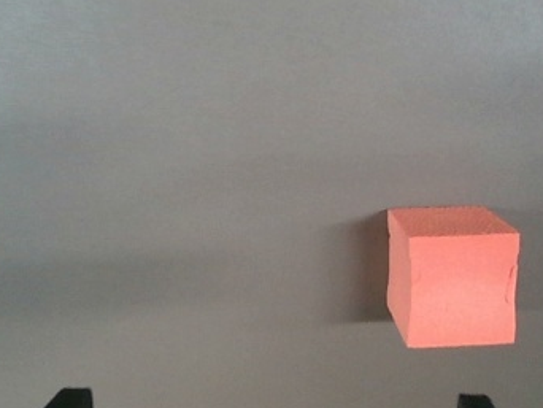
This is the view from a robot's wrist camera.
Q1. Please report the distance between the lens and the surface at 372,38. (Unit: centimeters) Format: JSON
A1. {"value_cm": 34}

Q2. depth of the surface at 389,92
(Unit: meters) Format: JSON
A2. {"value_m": 0.35}

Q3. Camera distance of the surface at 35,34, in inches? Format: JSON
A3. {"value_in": 14}

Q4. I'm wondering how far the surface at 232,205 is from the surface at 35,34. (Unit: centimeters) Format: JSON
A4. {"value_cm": 14}

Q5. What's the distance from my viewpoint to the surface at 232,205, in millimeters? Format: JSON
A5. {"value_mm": 368}

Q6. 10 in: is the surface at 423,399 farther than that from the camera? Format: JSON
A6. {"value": true}

